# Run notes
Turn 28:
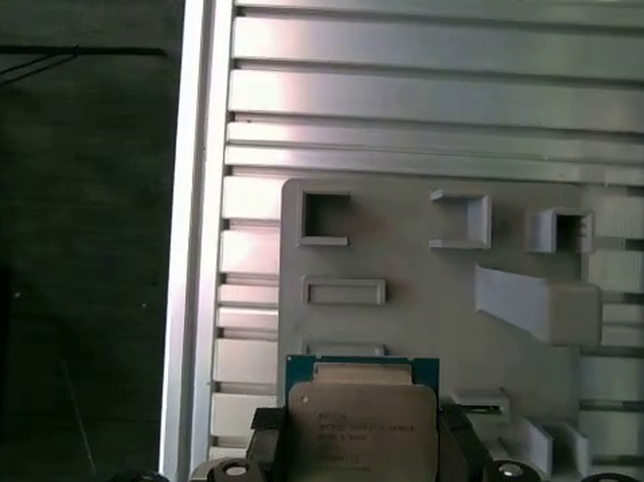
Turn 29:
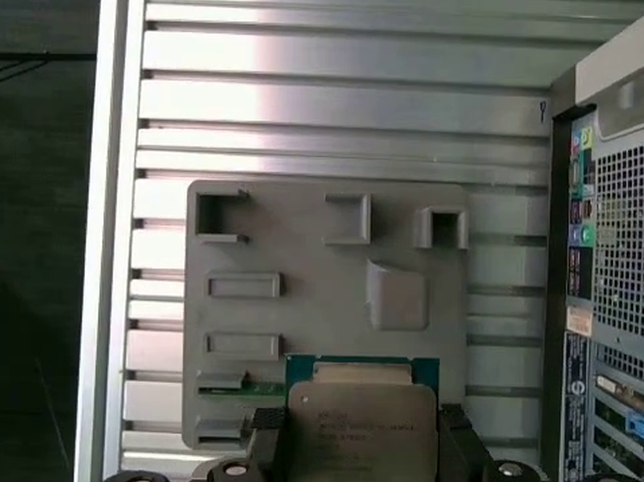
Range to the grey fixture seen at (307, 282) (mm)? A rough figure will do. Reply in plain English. The distance between the lens and the grey fixture seen at (307, 282) is 415 mm.
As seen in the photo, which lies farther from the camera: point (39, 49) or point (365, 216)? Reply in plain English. Of the pair point (39, 49) and point (365, 216), the one farther out is point (39, 49).
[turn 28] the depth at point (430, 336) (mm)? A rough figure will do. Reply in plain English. Point (430, 336) has a depth from the camera of 386 mm.
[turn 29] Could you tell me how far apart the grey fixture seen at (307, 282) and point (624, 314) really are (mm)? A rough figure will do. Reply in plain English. From the grey fixture seen at (307, 282) to point (624, 314) it is 217 mm.
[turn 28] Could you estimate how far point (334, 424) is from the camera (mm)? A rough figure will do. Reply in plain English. The scene depth at point (334, 424) is 154 mm.
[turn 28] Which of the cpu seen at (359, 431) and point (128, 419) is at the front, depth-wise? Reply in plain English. Between the cpu seen at (359, 431) and point (128, 419), the one closer to the camera is the cpu seen at (359, 431).
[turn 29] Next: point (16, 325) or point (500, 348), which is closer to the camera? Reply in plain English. When point (16, 325) and point (500, 348) are compared by distance to the camera, the closer is point (500, 348).
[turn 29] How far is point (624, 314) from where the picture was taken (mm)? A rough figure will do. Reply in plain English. Measured from the camera, point (624, 314) is 322 mm away.
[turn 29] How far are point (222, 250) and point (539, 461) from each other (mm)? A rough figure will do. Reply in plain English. The actual distance between point (222, 250) and point (539, 461) is close to 298 mm.
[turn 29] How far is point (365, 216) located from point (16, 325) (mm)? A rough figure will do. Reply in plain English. The straight-line distance between point (365, 216) and point (16, 325) is 1200 mm.
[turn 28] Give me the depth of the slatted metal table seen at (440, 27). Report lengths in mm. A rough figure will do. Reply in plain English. From where the picture was taken, the slatted metal table seen at (440, 27) is about 390 mm away.
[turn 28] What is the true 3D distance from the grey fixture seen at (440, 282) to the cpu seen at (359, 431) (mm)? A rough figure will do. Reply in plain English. The actual distance between the grey fixture seen at (440, 282) and the cpu seen at (359, 431) is close to 245 mm.
